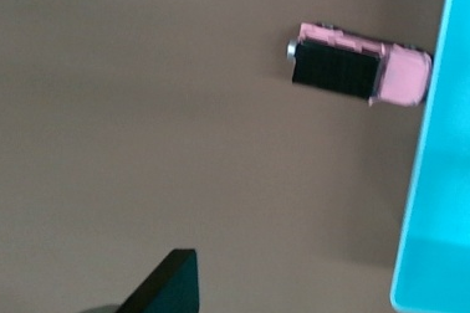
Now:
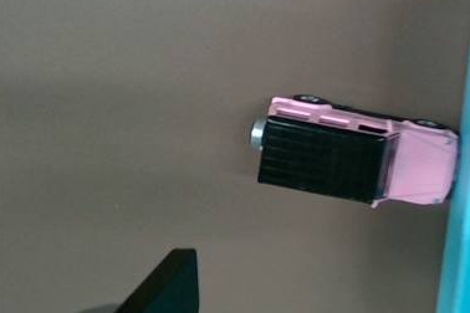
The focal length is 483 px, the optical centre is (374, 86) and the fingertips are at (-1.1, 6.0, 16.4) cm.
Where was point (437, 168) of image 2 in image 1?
[415, 79]
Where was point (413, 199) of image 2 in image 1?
[397, 100]
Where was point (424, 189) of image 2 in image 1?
[405, 93]
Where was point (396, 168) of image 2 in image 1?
[386, 78]
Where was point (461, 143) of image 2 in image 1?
[433, 62]
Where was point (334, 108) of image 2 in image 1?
[345, 33]
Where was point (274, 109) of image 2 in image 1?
[303, 33]
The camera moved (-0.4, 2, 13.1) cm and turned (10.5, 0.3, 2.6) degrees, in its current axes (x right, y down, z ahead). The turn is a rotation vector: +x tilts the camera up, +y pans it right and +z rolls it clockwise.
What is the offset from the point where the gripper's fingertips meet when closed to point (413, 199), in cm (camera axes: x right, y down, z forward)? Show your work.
Same point in image 1: (397, 100)
Lens distortion: small, but the shift is too small to rely on once the turn is undone
Depth by eye ≈ 30.7 cm
Right of the camera = (x - centre x) × depth / focal length = (413 - 374) × 30.7 / 483 = 2.5 cm
Down from the camera = (y - centre y) × depth / focal length = (199 - 86) × 30.7 / 483 = 7.2 cm
From the fingertips = (right, down, depth) - fingertips = (2.5, 7.2, 30.7) - (-1.1, 6.0, 16.4) = (3.6, 1.2, 14.3) cm
Is that point where the fingertips would close? no
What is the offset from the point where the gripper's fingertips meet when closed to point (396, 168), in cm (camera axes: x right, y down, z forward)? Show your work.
Same point in image 1: (386, 78)
Lens distortion: small
Without the rotation = (386, 78) rotated by (-10.5, -0.3, -2.6) degrees = (385, 167)
Shift in x = 385 - 396 = -11 px
Pixels from centre = 385 - 374 = 11 px
Depth = (focal length × move right - pixels from centre × move ahead) / shift = (483 × (-0.4) - 11 × 13.1) / (-11) = (-193.2 - 144.1) / (-11) = -337.3 / (-11) = 30.7 cm
Right of the camera = (x - centre x) × depth / focal length = (396 - 374) × 30.7 / 483 = 1.4 cm
Down from the camera = (y - centre y) × depth / focal length = (168 - 86) × 30.7 / 483 = 5.2 cm
From the fingertips = (right, down, depth) - fingertips = (1.4, 5.2, 30.7) - (-1.1, 6.0, 16.4) = (2.5, -0.8, 14.3) cm
Is that point where the fingertips would close? no
